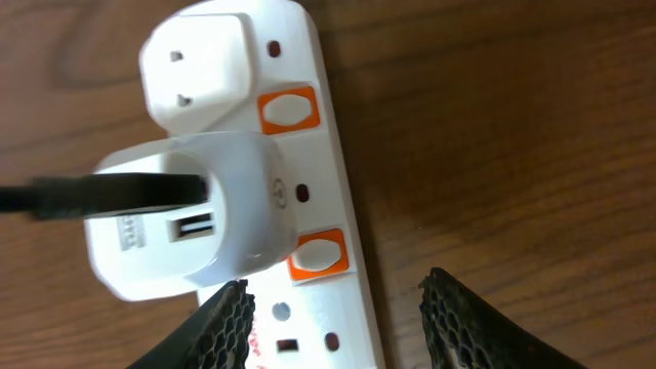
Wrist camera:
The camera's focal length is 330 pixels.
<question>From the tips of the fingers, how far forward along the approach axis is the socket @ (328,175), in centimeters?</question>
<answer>4.1</answer>
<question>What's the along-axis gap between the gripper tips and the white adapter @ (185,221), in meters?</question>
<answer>0.011</answer>
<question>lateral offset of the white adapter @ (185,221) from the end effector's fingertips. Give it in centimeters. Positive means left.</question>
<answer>+4.1</answer>
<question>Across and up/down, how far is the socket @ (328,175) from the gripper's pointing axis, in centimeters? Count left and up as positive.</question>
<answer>[-0.1, +2.2]</answer>
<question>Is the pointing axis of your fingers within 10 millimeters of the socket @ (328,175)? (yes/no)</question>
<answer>no</answer>
